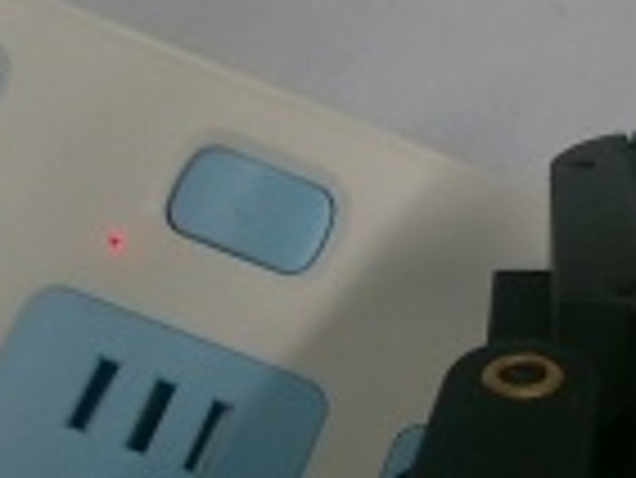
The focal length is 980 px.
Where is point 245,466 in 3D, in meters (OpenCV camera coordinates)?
(-0.007, 0.024, 0.112)

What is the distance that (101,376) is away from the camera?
0.377ft

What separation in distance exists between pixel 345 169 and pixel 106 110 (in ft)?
0.095

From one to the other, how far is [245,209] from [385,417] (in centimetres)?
2.9

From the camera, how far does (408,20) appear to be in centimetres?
16.0

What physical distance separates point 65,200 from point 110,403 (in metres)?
0.024

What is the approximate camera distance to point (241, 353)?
11.5cm

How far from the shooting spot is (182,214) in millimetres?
120

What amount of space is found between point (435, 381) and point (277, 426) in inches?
0.71

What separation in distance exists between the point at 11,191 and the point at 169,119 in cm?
1.9

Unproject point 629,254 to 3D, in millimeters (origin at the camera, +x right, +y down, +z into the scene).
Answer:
(27, 2, 83)

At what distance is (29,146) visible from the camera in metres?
0.122

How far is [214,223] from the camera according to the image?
12.0 centimetres

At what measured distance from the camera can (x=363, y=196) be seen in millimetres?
121

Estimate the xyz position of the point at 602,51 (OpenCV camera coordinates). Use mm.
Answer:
(48, -31, 158)

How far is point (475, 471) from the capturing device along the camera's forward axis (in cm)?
6.2

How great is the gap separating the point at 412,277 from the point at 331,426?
0.064 feet

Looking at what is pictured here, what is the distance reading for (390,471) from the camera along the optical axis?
11.1cm
